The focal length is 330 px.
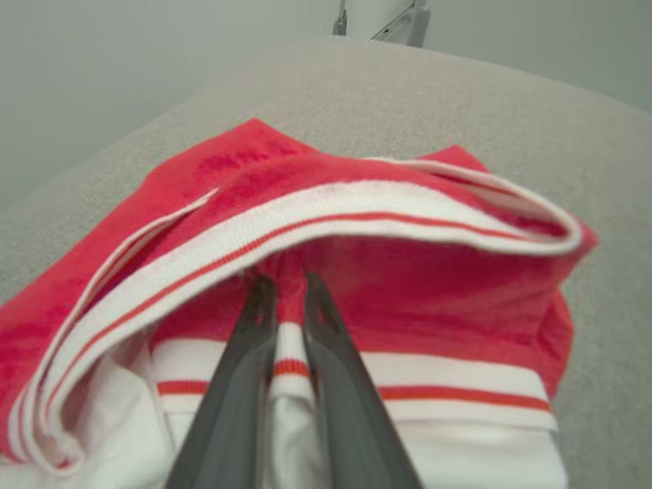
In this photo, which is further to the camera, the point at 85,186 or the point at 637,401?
the point at 85,186

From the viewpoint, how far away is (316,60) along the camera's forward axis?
391mm

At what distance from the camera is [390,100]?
328 mm

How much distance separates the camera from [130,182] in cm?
20.0

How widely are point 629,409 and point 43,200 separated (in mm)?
327

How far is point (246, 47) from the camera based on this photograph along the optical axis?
70.7 centimetres

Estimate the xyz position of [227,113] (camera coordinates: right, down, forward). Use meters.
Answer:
(-0.084, -0.112, 0.277)

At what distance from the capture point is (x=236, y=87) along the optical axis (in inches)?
12.49

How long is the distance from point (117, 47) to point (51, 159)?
0.641ft

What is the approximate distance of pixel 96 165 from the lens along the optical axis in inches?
8.38

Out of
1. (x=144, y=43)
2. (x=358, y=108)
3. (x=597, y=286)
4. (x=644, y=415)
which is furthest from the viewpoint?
(x=144, y=43)

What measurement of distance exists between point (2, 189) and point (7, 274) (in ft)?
1.28

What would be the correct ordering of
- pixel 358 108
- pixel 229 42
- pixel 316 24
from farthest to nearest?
pixel 316 24, pixel 229 42, pixel 358 108

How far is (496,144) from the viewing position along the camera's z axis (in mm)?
283

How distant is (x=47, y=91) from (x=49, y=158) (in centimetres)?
9.2

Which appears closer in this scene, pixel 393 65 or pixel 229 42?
pixel 393 65

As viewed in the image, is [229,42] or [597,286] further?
[229,42]

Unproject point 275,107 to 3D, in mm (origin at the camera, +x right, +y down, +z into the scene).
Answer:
(-45, -121, 292)

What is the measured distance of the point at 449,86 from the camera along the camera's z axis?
0.38m

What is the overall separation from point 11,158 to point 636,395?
2.096 feet

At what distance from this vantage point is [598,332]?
173 mm

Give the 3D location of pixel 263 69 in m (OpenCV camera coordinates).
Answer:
(-0.068, -0.189, 0.357)

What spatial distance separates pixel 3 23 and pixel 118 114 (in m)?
0.19
